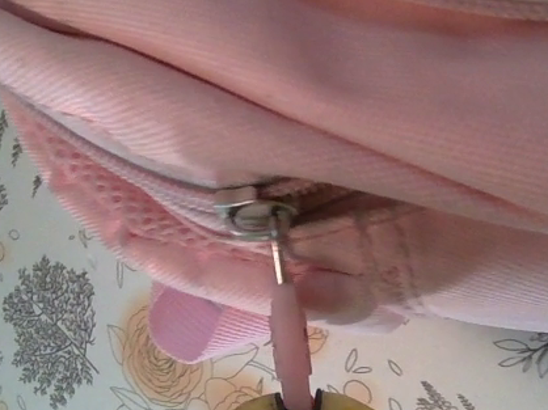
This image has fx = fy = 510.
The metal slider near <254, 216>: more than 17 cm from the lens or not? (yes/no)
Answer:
No
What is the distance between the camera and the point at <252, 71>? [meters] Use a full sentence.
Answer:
The camera sees the point at <252, 71> at a depth of 0.072 m.
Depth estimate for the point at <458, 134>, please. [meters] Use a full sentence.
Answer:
From the viewpoint of this photo, the point at <458, 134> is 0.069 m away.
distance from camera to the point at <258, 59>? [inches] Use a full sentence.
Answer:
From the lens, the point at <258, 59> is about 2.8 in away.
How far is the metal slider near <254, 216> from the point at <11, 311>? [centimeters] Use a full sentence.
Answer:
The segment joining the metal slider near <254, 216> and the point at <11, 311> has a length of 19.0 cm.
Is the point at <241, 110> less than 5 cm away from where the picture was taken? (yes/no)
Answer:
No
